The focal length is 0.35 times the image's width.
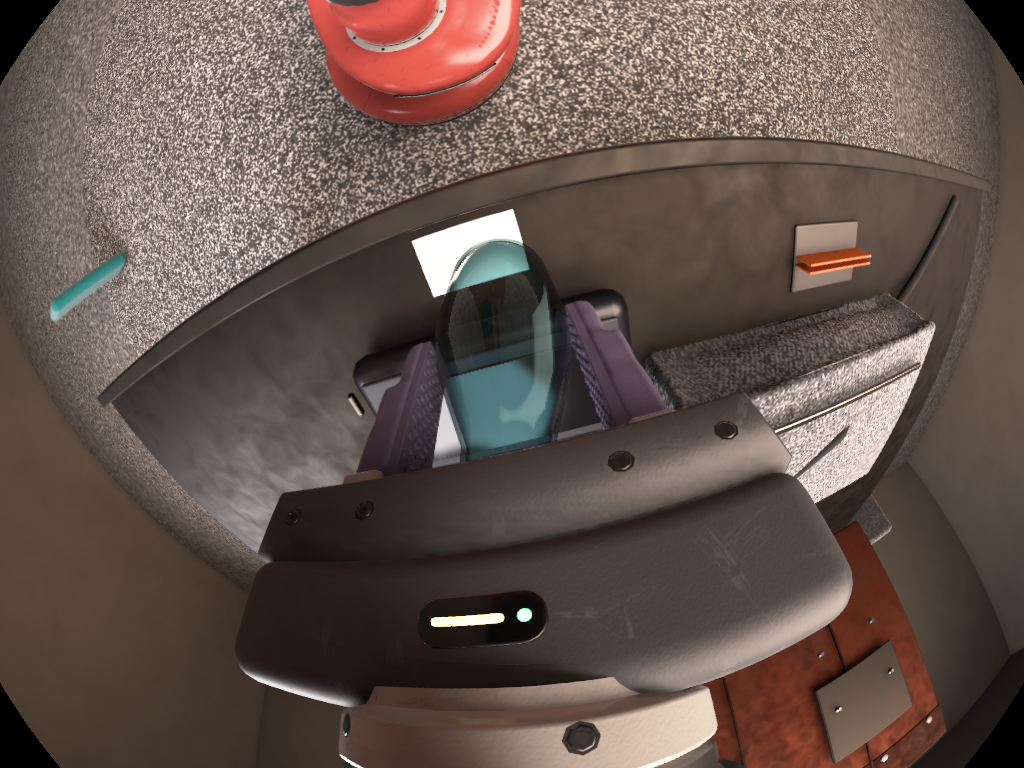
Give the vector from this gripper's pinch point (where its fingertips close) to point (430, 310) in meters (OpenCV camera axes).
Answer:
(-0.069, -0.047, 0.157)

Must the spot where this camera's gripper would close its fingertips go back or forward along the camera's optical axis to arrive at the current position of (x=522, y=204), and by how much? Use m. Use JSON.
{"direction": "forward", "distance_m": 0.107}

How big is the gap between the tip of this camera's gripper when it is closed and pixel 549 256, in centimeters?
16.5

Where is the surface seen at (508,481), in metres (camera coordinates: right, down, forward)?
(-0.001, 0.017, 0.062)

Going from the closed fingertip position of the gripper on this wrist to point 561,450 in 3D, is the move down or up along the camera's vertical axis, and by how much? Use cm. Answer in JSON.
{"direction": "down", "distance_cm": 3.0}

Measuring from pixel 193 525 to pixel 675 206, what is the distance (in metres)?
3.55

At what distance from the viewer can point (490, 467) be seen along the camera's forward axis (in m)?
0.07

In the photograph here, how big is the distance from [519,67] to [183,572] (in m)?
4.53

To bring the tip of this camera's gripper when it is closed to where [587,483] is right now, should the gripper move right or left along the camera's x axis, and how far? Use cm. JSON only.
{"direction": "right", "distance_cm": 1.7}

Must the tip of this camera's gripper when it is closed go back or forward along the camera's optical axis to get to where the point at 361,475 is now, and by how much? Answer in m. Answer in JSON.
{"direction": "back", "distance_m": 0.065}

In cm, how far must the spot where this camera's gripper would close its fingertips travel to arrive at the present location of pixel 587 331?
4.4

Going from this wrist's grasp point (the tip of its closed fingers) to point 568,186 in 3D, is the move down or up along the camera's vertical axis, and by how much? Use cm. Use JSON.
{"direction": "up", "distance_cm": 13.8}

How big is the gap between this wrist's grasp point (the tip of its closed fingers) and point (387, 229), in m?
0.17

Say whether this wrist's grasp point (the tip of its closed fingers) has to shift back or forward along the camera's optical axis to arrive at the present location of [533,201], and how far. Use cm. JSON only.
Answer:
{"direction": "forward", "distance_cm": 10.6}

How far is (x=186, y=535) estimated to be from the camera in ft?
6.92

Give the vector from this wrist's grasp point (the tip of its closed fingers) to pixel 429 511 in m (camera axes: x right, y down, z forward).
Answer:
(-0.011, 0.041, -0.091)

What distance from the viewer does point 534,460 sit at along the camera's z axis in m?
0.07

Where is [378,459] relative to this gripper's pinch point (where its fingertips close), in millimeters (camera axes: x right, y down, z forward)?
(-34, 39, -57)

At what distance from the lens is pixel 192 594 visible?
211.6cm

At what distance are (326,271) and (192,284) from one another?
1.28 meters
